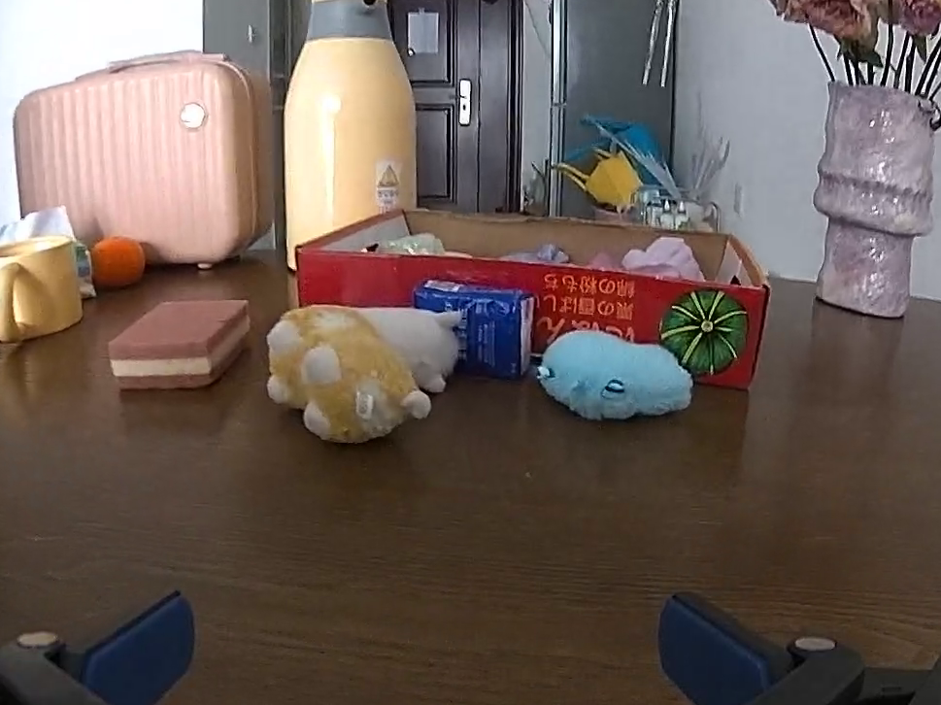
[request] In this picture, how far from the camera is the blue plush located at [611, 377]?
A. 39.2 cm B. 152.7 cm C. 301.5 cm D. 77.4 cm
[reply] A
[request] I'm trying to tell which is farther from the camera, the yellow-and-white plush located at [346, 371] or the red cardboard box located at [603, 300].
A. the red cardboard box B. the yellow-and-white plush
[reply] A
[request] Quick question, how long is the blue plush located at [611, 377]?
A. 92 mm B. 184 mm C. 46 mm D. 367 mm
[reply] A
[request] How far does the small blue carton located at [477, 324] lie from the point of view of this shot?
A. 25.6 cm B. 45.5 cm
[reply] B
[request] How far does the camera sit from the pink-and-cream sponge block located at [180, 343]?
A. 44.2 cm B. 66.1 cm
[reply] A
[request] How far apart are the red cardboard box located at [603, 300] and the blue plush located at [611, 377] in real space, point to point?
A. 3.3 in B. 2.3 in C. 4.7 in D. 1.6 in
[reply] A
